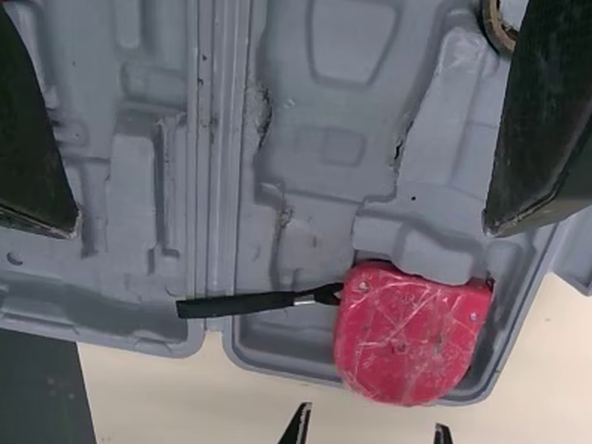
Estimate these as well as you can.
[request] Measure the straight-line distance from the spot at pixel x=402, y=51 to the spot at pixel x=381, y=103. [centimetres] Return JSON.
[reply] {"answer_cm": 1.8}
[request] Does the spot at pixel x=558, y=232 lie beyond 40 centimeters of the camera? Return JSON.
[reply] {"answer": false}
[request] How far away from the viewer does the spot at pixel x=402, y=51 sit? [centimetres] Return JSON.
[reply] {"answer_cm": 19.3}
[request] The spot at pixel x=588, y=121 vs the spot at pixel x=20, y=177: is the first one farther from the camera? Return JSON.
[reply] {"answer": false}
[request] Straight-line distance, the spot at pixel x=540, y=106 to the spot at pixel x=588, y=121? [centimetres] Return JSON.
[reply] {"answer_cm": 1.2}
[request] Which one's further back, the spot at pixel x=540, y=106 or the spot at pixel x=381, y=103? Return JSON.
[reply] {"answer": "spot at pixel x=381, y=103"}
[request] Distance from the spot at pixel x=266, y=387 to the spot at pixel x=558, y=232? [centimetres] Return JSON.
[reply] {"answer_cm": 15.9}
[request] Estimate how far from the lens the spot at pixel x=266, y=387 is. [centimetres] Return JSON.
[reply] {"answer_cm": 28.9}
